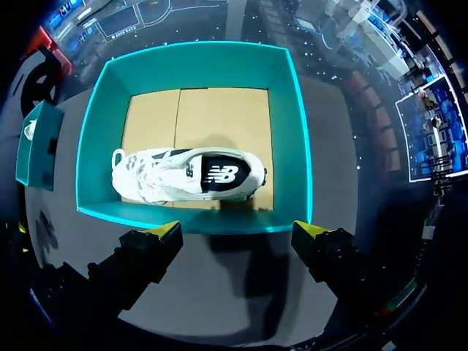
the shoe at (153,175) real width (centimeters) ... 7.1
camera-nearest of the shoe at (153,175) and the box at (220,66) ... shoe
